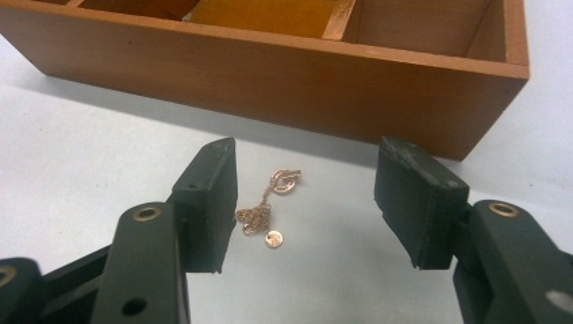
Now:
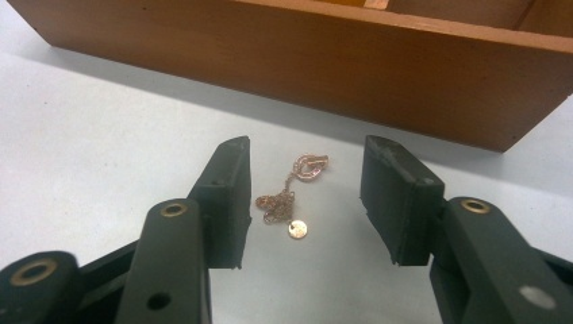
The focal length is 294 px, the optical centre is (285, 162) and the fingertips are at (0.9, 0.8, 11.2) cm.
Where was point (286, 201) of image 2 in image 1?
[263, 213]
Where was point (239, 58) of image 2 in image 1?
[218, 84]
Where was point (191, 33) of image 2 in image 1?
[173, 63]
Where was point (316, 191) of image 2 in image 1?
[291, 203]
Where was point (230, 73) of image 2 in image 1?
[211, 97]
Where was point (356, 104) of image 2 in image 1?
[325, 122]
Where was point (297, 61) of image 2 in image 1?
[269, 85]
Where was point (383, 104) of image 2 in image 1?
[348, 121]
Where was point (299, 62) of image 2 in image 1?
[270, 87]
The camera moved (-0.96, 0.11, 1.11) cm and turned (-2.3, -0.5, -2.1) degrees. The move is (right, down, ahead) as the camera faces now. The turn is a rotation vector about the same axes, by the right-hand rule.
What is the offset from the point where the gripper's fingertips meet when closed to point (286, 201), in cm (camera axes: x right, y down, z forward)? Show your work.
Same point in image 1: (263, 213)
Lens distortion: small
Corrected for the turn = (263, 213) rotated by (2.3, 0.5, 2.1) degrees = (264, 200)
Shift in x = 264 - 286 = -22 px
Pixels from centre = 264 - 285 = -21 px
Depth = (focal length * move right - pixels from centre * move ahead) / shift = (294 * (-0.96) - (-21) * 1.11) / (-22) = (-282.24 - (-23.31)) / (-22) = -258.93 / (-22) = 11.8 cm
Right of the camera = (x - centre x) * depth / focal length = (286 - 285) * 11.8 / 294 = 0.0 cm
Down from the camera = (y - centre y) * depth / focal length = (201 - 162) * 11.8 / 294 = 1.6 cm
Offset = (right, down, depth) - fingertips = (0.0, 1.6, 11.8) - (0.9, 0.8, 11.2) = (-0.9, 0.8, 0.6) cm
If I closed now, would that point be between the fingertips? yes
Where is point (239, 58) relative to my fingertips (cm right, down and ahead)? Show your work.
Same point in image 1: (218, 84)
Lens distortion: small
Corrected for the turn = (218, 84) rotated by (2.3, 0.5, 2.1) degrees = (223, 69)
Shift in x = 223 - 239 = -16 px
Pixels from centre = 223 - 285 = -62 px
Depth = (focal length * move right - pixels from centre * move ahead) / shift = (294 * (-0.96) - (-62) * 1.11) / (-16) = (-282.24 - (-68.82)) / (-16) = -213.42 / (-16) = 13.3 cm
Right of the camera = (x - centre x) * depth / focal length = (239 - 285) * 13.3 / 294 = -2.1 cm
Down from the camera = (y - centre y) * depth / focal length = (58 - 162) * 13.3 / 294 = -4.7 cm
Offset = (right, down, depth) - fingertips = (-2.1, -4.7, 13.3) - (0.9, 0.8, 11.2) = (-3.0, -5.5, 2.1) cm
If I closed now, would that point be between the fingertips? no
